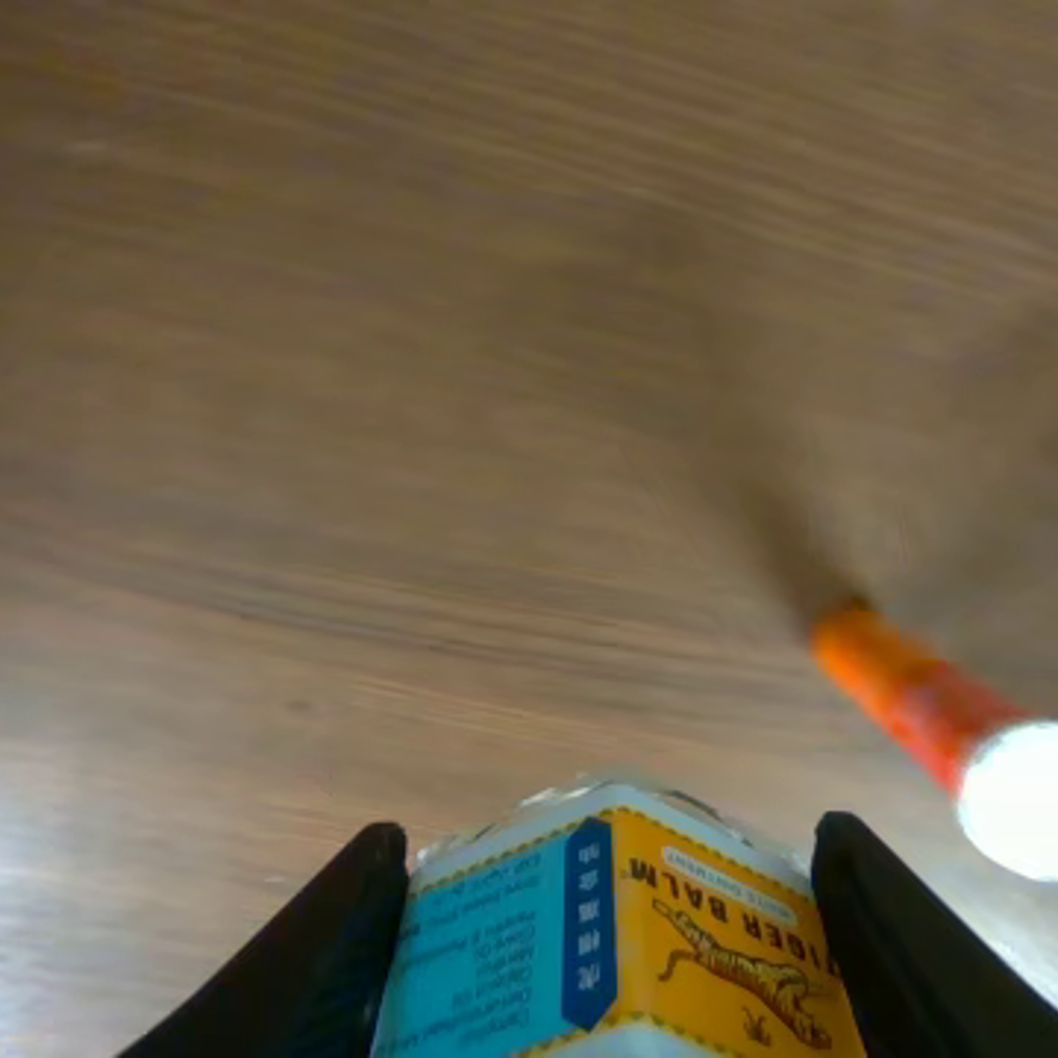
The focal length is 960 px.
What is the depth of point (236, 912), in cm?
34.0
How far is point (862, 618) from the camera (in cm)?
33.0
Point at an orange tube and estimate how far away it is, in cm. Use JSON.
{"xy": [941, 715], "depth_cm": 23.8}
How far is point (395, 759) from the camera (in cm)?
33.7
